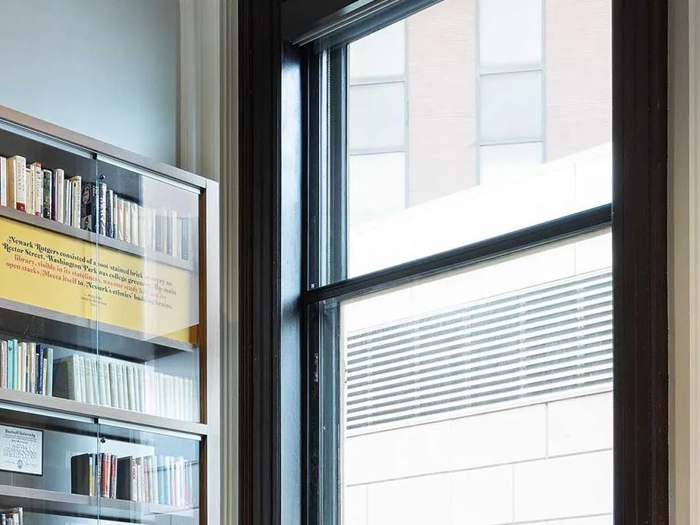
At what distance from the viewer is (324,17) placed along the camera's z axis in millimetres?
6597

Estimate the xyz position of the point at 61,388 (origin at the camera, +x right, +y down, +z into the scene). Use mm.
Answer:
(-1018, 447, 5451)

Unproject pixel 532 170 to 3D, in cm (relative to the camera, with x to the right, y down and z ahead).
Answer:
(66, -34, 590)

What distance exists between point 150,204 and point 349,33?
4.24ft

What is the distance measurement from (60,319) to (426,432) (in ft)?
4.95

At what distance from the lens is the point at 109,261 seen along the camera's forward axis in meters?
5.74

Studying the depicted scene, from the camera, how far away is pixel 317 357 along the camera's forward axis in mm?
6547

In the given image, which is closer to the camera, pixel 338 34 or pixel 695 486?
pixel 695 486

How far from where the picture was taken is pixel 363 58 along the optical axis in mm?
6679

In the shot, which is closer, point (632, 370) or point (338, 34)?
point (632, 370)

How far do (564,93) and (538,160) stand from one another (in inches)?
10.2

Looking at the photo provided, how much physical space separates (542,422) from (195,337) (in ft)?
4.42

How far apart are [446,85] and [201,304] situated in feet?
4.25

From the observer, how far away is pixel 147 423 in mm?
5742

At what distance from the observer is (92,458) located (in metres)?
5.50

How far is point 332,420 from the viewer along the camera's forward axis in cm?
647

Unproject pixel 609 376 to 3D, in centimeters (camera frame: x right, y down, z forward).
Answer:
(88, 39, 552)

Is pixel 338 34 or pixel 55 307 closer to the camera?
pixel 55 307

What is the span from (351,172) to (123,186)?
1161 millimetres

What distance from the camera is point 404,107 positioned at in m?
6.43

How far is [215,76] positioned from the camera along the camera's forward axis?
22.6ft
